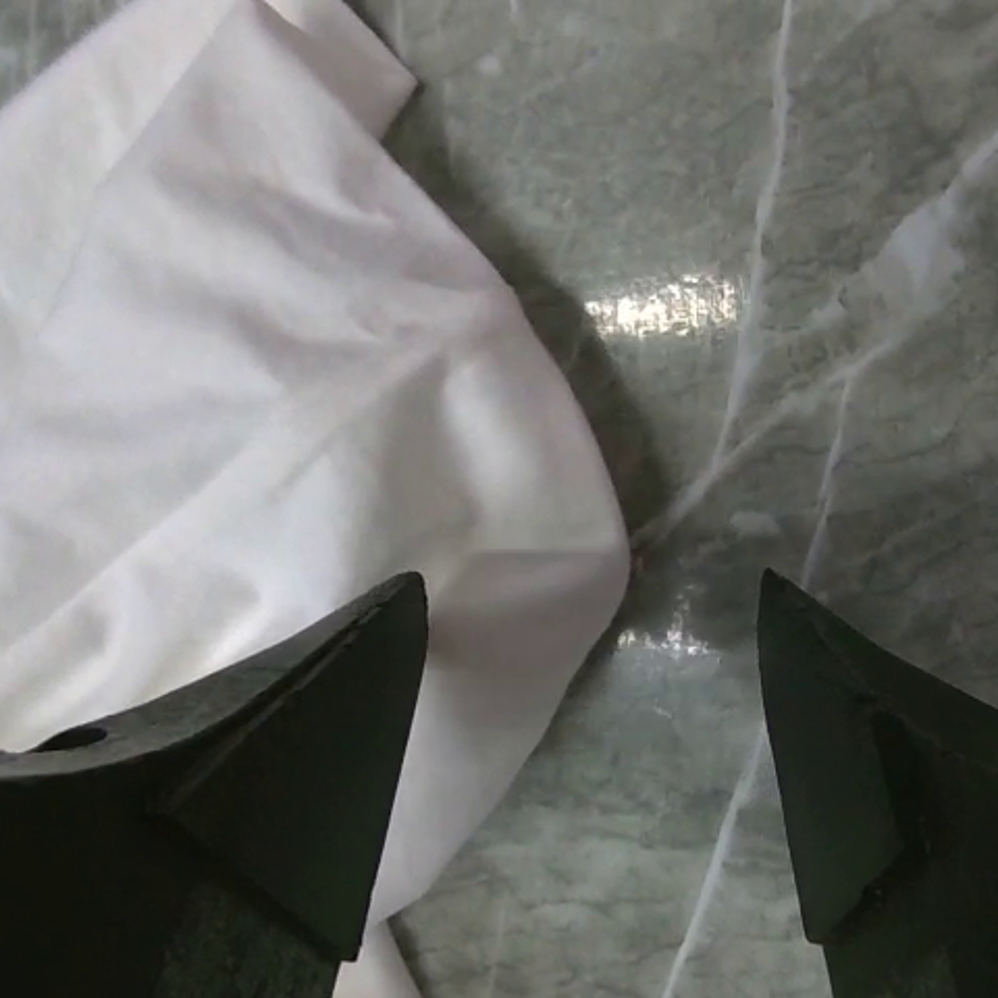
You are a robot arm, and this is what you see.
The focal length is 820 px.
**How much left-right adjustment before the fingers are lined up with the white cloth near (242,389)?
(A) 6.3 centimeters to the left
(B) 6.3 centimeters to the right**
A

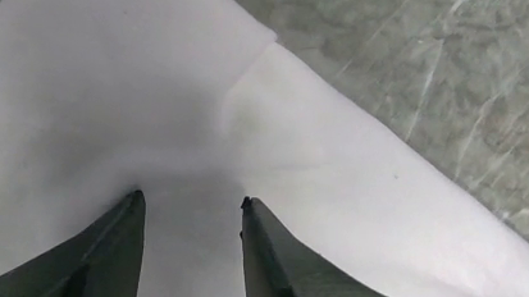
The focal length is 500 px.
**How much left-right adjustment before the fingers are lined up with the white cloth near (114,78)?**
2.0 centimeters to the left

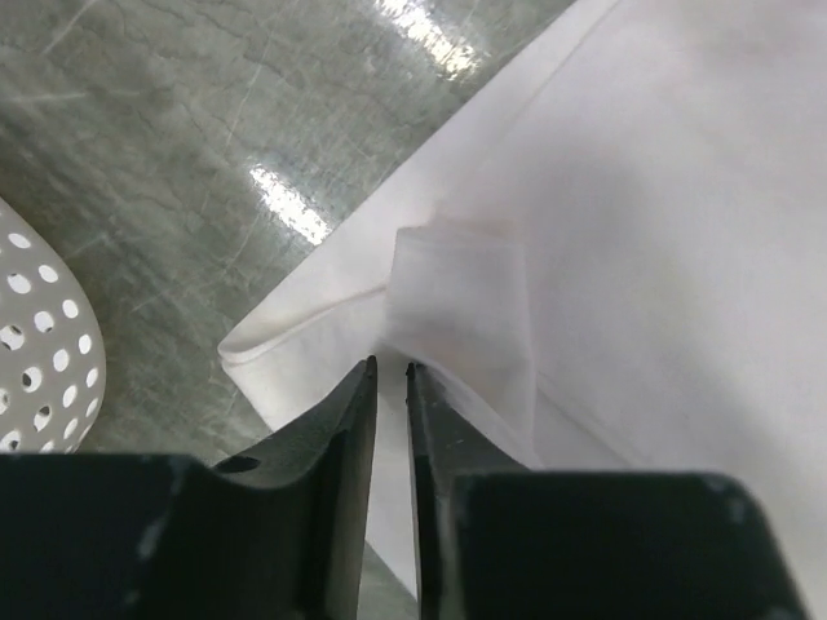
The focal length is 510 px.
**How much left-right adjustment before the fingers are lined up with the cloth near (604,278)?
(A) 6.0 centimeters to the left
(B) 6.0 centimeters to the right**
B

